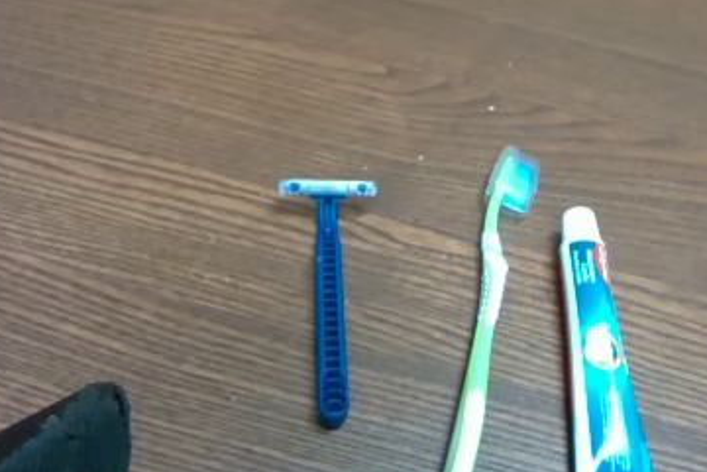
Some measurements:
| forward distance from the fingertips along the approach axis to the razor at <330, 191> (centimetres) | 19 |
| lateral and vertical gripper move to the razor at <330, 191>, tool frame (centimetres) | left: 5 and down: 6 |
